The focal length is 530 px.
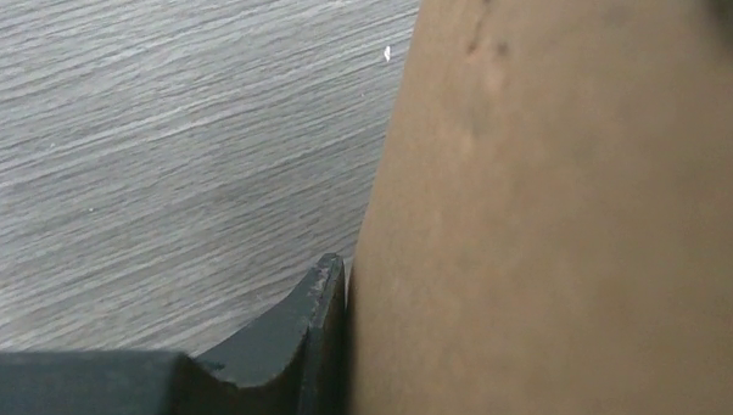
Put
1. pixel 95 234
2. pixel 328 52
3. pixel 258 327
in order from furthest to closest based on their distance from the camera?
pixel 328 52, pixel 95 234, pixel 258 327

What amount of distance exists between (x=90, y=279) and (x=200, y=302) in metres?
0.04

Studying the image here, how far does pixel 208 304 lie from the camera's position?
18.0cm

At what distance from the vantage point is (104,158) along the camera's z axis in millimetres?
177

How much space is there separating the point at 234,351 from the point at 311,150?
0.402ft

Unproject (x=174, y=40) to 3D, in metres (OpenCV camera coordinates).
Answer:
(-0.068, -0.060, 0.188)

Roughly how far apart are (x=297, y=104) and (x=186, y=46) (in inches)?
1.73

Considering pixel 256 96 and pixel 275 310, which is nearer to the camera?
pixel 275 310

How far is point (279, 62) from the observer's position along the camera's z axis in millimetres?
196

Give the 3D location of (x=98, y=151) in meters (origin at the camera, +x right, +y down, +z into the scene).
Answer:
(-0.090, -0.019, 0.177)

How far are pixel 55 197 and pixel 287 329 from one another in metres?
0.12

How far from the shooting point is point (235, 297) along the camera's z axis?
182mm

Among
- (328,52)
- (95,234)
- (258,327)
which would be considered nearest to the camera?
(258,327)

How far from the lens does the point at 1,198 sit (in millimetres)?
168

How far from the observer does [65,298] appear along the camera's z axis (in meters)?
0.17

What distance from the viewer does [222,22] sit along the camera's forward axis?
0.19 m

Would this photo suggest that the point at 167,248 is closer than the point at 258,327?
No

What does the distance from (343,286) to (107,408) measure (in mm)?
102

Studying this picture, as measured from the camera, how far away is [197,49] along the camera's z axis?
189 millimetres

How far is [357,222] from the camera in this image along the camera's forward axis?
0.20 metres

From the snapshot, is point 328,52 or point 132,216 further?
point 328,52

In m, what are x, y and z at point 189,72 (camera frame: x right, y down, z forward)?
(-0.063, -0.048, 0.188)

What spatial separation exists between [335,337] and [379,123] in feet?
0.36
